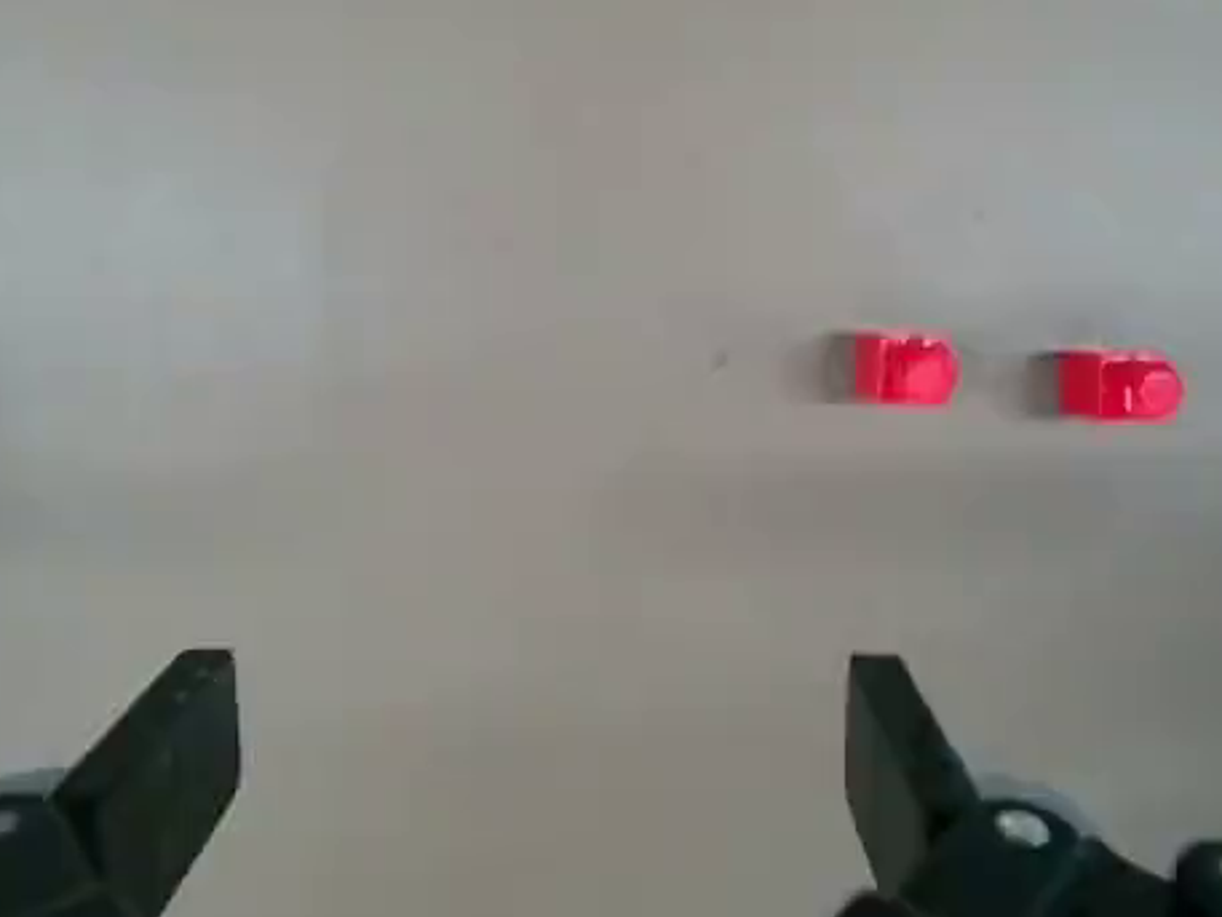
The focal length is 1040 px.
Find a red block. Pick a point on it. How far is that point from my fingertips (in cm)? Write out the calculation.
Where the fingertips would meet: pixel (548, 669), depth ≈ 15.6 cm
Red block: pixel (1108, 383), depth ≈ 49.2 cm
Forward = object depth - fingertip depth = 49.2 - 15.6 = 33.6 cm
Right of the fingertips ≈ 24.9 cm
Down from the fingertips ≈ -2.7 cm
Total distance = √(forward² + right² + down²) = √(33.6² + 24.9² + (-2.7)²) = 41.9 cm
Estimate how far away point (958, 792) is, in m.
0.104
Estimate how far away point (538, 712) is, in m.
0.521
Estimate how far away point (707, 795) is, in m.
0.529
